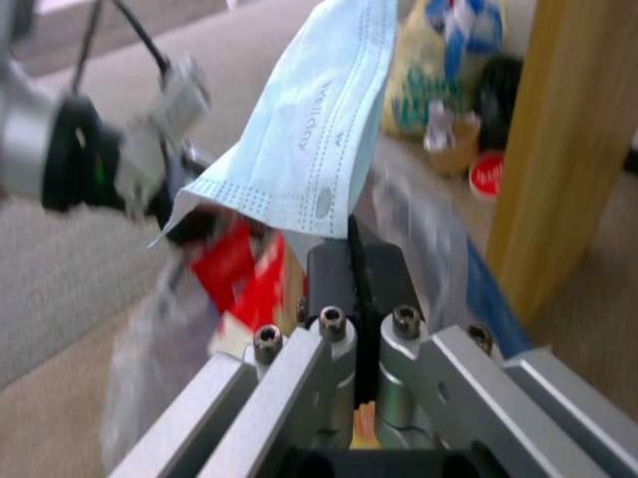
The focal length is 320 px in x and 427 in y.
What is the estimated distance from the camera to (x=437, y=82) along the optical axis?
35.86 inches

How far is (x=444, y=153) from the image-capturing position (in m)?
0.860

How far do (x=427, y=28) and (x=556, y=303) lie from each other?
0.644m

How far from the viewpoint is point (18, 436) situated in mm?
610

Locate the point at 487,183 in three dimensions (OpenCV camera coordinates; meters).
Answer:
(0.423, -0.106, 0.815)

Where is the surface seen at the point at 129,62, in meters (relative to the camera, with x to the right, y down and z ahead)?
(-1.061, -0.741, 1.781)

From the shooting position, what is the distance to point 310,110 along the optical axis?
0.146m

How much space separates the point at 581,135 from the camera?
0.388 meters

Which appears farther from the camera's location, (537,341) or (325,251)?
(537,341)

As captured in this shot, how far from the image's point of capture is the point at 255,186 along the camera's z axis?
0.143m

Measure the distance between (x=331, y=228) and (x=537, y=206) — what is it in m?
0.364

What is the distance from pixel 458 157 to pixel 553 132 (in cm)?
53.9

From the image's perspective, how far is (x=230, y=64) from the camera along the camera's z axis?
67.87 inches

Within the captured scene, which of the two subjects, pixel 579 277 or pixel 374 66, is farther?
pixel 579 277

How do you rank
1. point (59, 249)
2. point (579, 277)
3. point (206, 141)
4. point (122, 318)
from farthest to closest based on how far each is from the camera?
1. point (206, 141)
2. point (59, 249)
3. point (122, 318)
4. point (579, 277)

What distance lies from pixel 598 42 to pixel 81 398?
92.4 centimetres

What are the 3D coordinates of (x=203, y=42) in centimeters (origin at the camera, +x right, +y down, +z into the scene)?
(-73.6, -92.3, 200.9)

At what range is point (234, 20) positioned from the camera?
2284 mm

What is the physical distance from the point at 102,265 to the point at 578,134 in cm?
106.1

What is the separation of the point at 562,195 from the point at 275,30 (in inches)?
76.79

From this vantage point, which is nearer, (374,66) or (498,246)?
(374,66)

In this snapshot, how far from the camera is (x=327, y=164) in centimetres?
13.6

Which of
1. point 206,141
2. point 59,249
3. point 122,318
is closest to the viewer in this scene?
point 122,318
